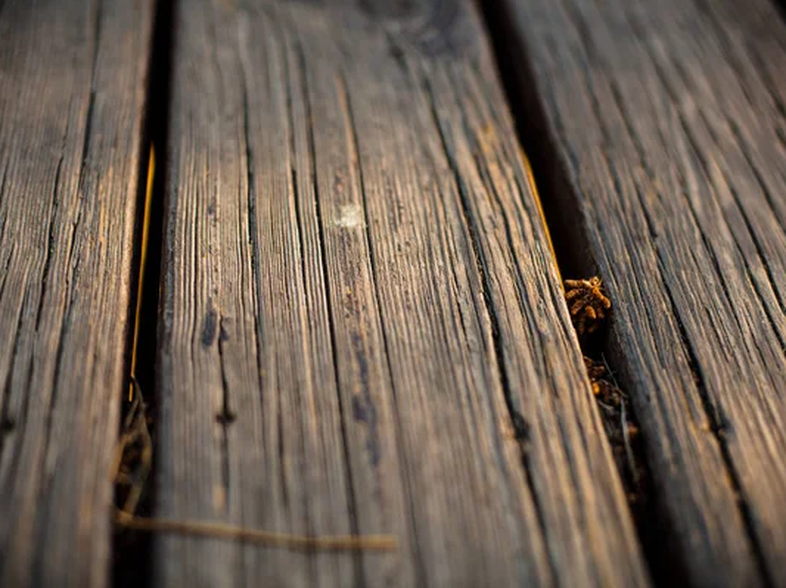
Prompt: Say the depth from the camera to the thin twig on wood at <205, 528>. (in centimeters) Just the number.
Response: 22.5

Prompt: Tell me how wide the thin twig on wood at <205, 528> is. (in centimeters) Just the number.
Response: 0.3

